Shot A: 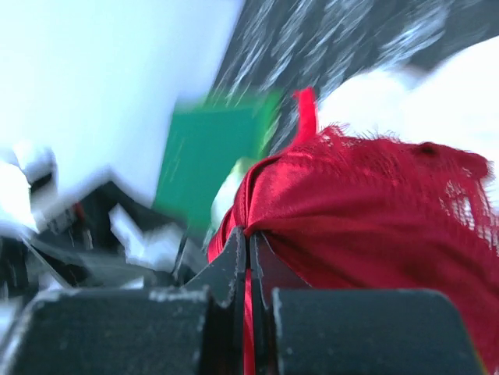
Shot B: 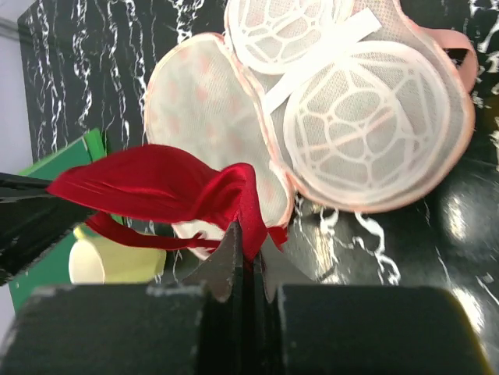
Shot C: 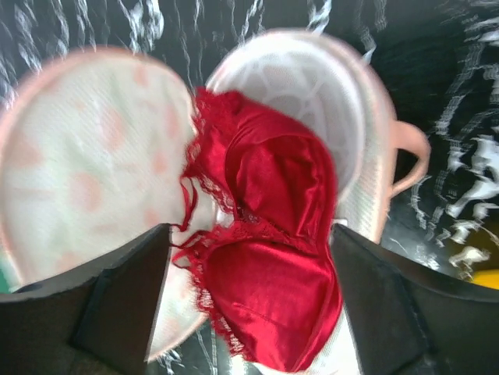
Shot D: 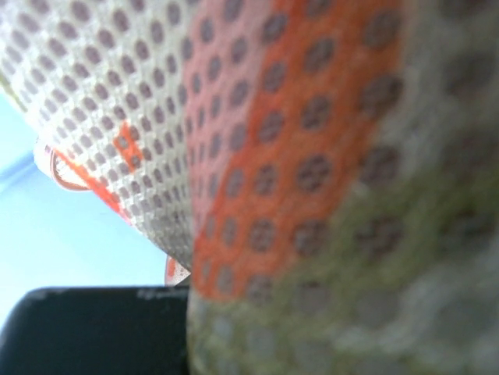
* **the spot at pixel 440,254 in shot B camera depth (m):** 0.278
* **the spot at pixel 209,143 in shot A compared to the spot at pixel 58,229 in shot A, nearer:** spot at pixel 58,229 in shot A
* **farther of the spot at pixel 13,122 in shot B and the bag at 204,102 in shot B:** spot at pixel 13,122 in shot B
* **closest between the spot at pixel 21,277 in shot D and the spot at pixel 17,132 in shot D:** spot at pixel 17,132 in shot D
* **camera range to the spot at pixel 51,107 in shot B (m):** 0.635
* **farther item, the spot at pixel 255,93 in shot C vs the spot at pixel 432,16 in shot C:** spot at pixel 255,93 in shot C
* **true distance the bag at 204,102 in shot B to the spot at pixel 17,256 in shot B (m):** 0.274
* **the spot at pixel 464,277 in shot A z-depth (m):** 0.157
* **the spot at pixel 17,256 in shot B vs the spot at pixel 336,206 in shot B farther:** spot at pixel 336,206 in shot B
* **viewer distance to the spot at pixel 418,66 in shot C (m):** 0.214
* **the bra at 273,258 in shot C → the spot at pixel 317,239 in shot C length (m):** 0.044
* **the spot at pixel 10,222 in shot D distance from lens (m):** 0.720
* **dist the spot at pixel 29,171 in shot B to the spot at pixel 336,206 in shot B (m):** 0.602
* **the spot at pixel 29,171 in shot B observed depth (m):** 0.597
